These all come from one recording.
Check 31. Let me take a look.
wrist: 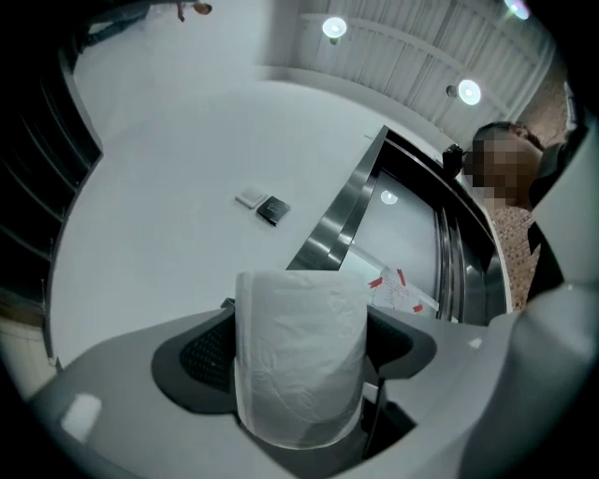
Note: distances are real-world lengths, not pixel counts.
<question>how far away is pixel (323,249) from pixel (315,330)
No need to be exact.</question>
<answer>Roughly 32cm</answer>
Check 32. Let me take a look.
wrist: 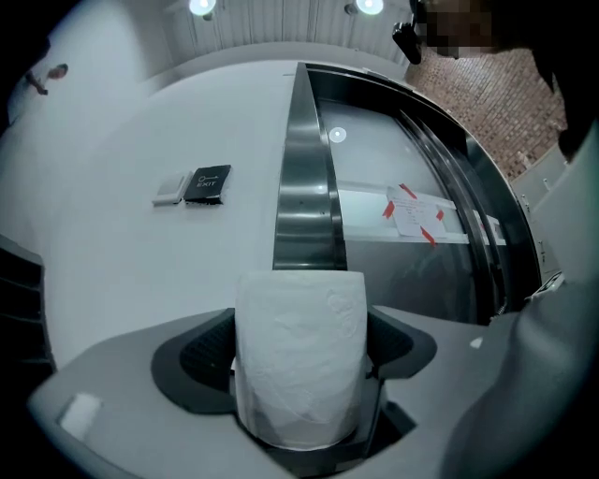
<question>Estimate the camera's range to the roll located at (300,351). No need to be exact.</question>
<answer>Roughly 6cm</answer>
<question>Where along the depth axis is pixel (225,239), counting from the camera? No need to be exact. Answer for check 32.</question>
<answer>Roughly 22cm</answer>
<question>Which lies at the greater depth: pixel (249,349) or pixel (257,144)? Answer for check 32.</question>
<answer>Pixel (257,144)</answer>
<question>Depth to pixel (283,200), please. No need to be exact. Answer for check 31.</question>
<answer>Roughly 51cm</answer>
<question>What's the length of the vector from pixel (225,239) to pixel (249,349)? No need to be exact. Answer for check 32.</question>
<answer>Roughly 19cm</answer>
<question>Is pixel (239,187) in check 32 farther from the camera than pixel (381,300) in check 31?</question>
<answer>No</answer>
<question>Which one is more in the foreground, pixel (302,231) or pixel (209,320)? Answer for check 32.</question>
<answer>Pixel (209,320)</answer>
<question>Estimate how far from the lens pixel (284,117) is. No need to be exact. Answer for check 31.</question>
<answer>Roughly 89cm</answer>
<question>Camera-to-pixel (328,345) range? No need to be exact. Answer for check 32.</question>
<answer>Roughly 6cm</answer>
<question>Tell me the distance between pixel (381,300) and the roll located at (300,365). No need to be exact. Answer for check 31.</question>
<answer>Roughly 67cm</answer>
